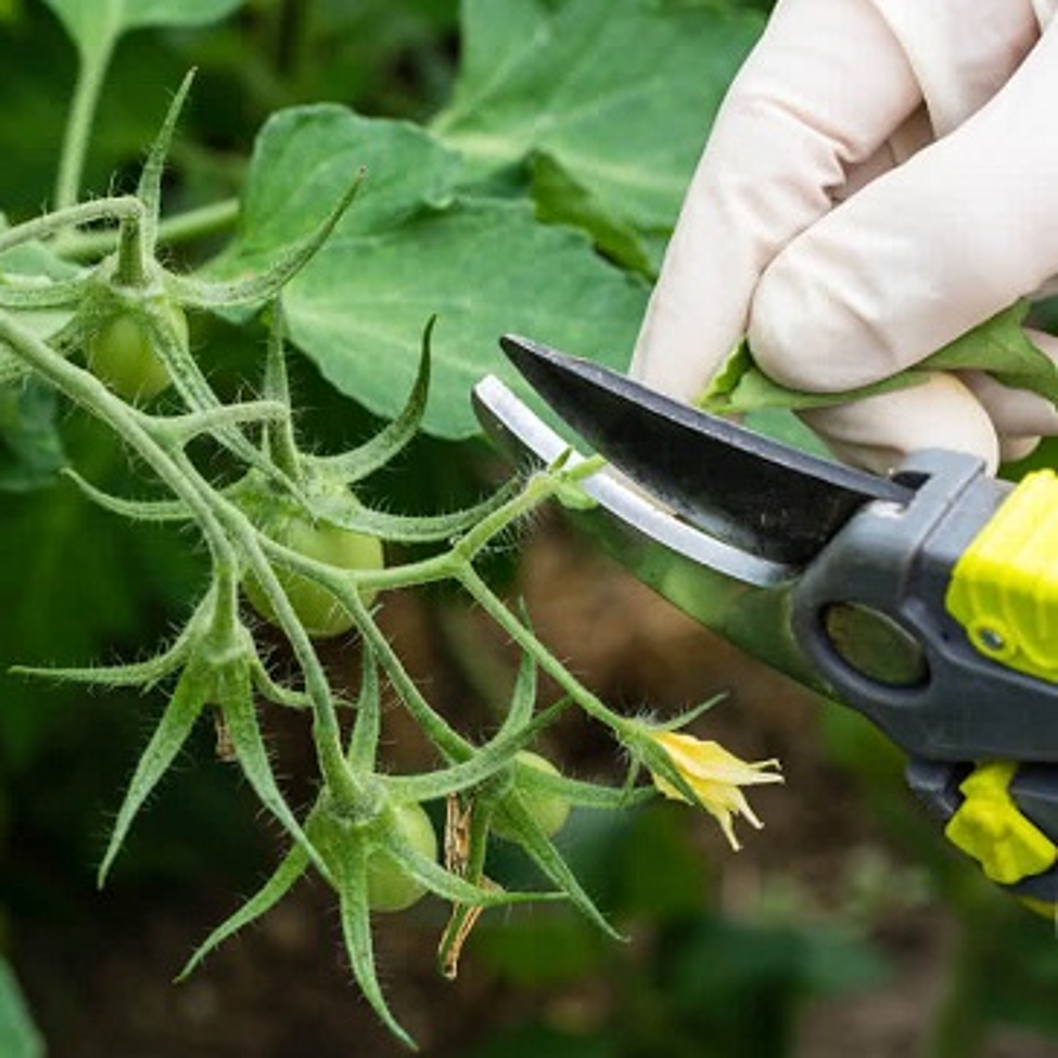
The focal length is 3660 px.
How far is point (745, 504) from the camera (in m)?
0.495
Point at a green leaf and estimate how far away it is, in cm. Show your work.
Pixel: (420, 263)
Edge pixels: (251, 187), (623, 361)
Apparent size = √((623 - 251)² + (361 - 187)²) = 411 px
True size ≈ 6.4 cm
Depth = focal length × true size / apparent size = 3660 × 6.4 / 411 = 57.0 cm
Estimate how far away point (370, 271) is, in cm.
56.7
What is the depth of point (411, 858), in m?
0.459
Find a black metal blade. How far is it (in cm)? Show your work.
Pixel: (704, 460)
Edge pixels: (504, 350), (841, 524)
Apparent size = √((841 - 504)² + (524 - 350)²) = 379 px
True size ≈ 5.1 cm
Depth = focal length × true size / apparent size = 3660 × 5.1 / 379 = 49.3 cm
